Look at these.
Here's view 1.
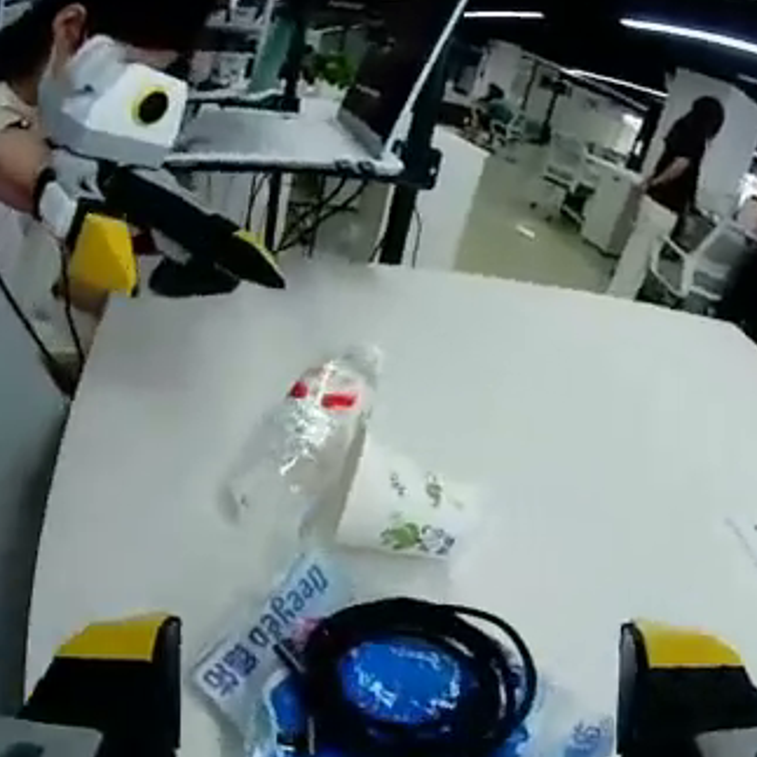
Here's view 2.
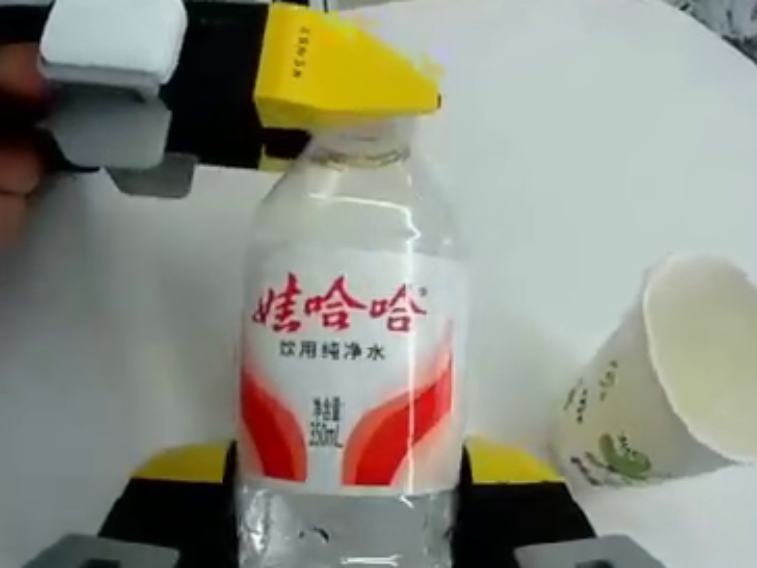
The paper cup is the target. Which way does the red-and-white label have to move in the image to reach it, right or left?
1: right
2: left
1
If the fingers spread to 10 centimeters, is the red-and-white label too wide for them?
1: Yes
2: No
2
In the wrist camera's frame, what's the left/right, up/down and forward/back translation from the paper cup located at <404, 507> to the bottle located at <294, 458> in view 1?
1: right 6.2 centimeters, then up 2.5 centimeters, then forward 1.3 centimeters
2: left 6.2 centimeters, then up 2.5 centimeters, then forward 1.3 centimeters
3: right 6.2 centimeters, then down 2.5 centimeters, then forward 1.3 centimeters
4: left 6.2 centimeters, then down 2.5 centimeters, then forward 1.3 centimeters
2
